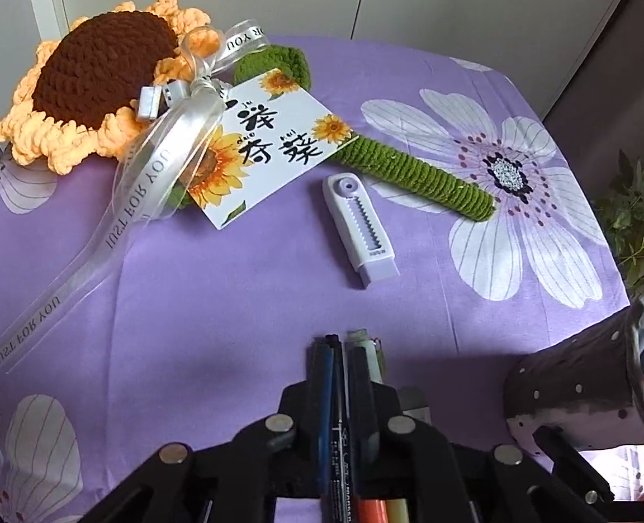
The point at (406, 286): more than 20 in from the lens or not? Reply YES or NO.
NO
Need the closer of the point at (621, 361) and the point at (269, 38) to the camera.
the point at (621, 361)
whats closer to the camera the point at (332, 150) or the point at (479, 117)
the point at (332, 150)
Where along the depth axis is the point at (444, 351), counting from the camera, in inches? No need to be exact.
7 in
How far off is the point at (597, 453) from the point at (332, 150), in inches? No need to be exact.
11 in
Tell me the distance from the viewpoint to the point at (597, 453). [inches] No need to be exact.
6 in
